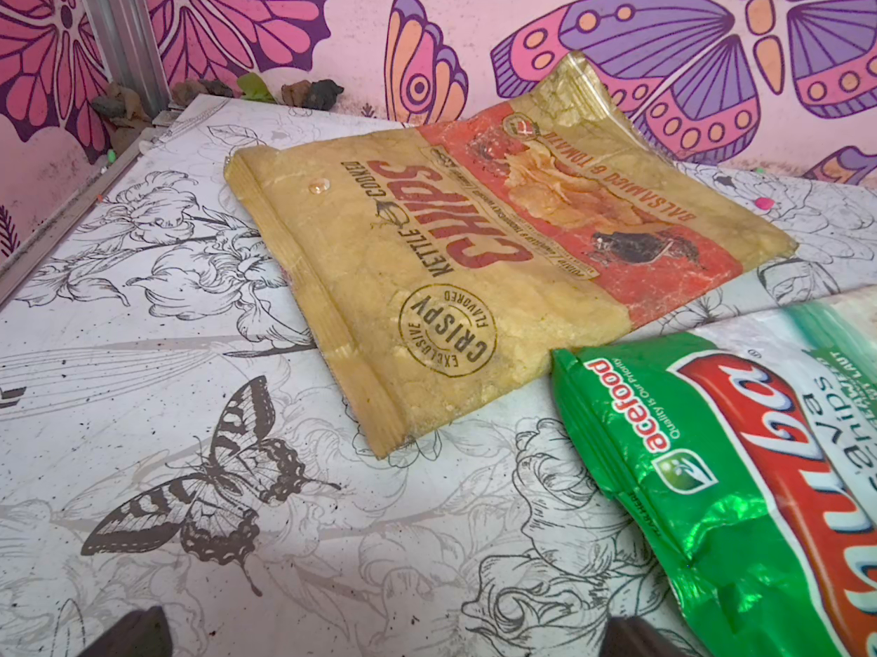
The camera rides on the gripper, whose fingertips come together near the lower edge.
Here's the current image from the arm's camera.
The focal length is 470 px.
the tan CHIPS bag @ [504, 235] left/right of gripper	right
the tan CHIPS bag ahead of fingertips along the gripper's axis (cm)	20.4
Image vertical correction to aim the fingers at the tan CHIPS bag	up
